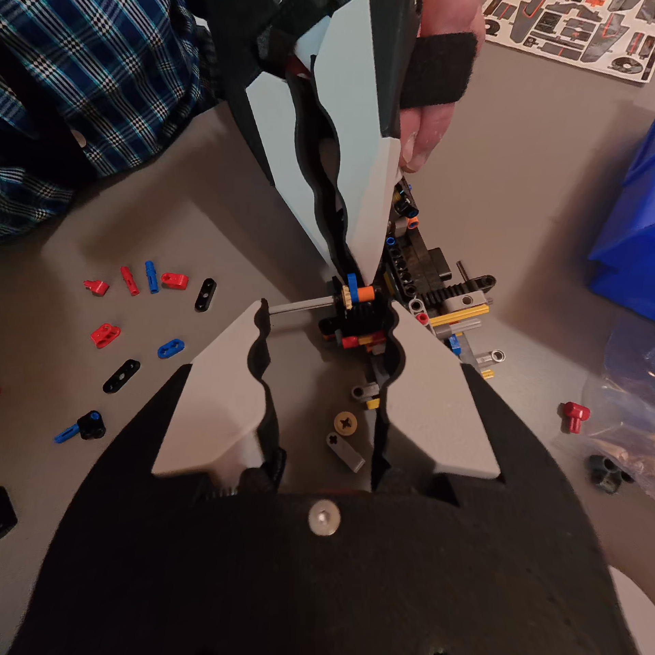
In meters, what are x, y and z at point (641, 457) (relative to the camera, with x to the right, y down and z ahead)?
(0.157, 0.065, 0.137)

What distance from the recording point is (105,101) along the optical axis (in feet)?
0.586

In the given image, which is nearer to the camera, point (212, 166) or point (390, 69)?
point (390, 69)

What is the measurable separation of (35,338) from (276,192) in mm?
192

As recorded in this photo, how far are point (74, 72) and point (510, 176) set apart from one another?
28.9 cm

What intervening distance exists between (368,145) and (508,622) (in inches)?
5.14

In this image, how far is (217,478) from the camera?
63 millimetres

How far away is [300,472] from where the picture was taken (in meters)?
0.149

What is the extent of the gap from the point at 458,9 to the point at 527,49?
234 millimetres

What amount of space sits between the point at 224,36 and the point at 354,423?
192 mm

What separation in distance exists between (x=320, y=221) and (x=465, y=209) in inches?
4.97

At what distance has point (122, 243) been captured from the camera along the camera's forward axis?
0.667 ft

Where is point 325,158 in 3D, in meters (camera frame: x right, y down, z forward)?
(-0.001, -0.088, 0.143)

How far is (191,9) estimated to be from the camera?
21.9 cm

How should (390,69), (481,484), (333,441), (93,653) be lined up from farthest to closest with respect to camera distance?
(333,441) > (390,69) > (481,484) > (93,653)

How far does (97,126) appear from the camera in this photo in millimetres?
187

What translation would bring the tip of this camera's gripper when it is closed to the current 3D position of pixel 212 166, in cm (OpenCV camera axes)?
(-9.4, -11.6, 7.1)

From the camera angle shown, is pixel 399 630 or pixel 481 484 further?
pixel 481 484

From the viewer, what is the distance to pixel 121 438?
6.7 cm

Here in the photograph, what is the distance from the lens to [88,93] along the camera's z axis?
170mm

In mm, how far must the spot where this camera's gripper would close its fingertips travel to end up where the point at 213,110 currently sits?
227

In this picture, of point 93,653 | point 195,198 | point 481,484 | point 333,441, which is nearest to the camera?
point 93,653

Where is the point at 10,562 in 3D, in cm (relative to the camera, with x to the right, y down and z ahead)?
(-16.3, 12.1, 14.1)

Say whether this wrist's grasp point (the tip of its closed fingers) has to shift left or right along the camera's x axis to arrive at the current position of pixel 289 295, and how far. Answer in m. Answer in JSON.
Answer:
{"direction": "left", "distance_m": 0.026}

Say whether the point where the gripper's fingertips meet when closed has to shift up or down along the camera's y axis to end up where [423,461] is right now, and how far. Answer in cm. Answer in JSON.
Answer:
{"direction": "down", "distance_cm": 4.6}

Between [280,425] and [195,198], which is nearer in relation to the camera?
[280,425]

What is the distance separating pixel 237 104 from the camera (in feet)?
0.425
